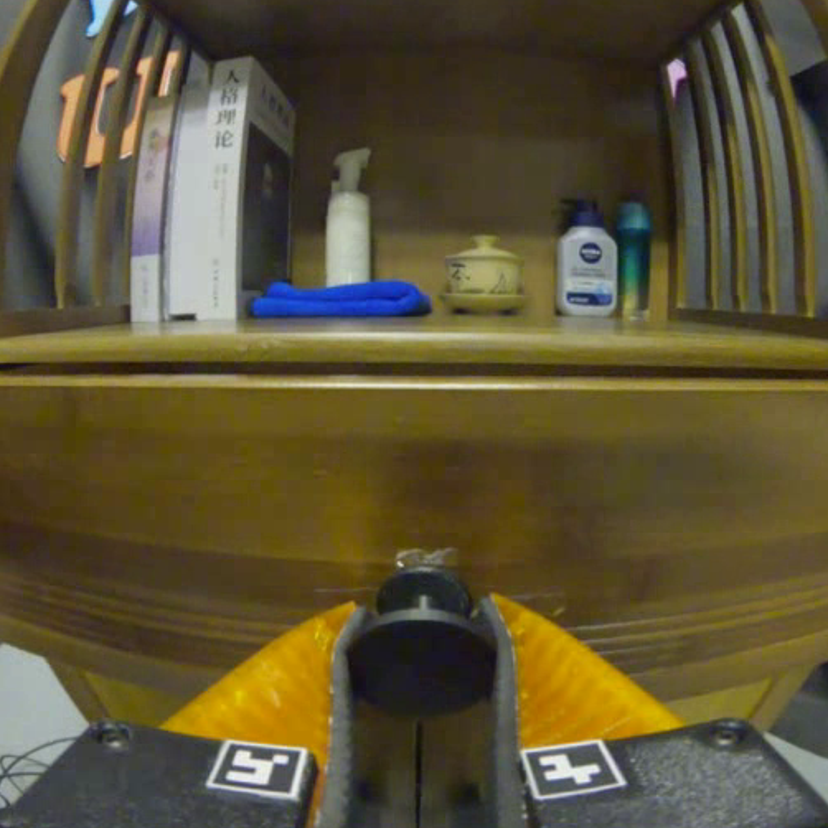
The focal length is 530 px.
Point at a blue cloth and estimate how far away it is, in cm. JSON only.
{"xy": [386, 299], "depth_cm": 41.5}
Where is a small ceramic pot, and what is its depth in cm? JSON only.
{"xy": [489, 266], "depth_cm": 47.4}
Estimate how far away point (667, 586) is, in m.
0.142
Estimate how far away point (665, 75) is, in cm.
46.2
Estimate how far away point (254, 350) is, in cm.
20.6
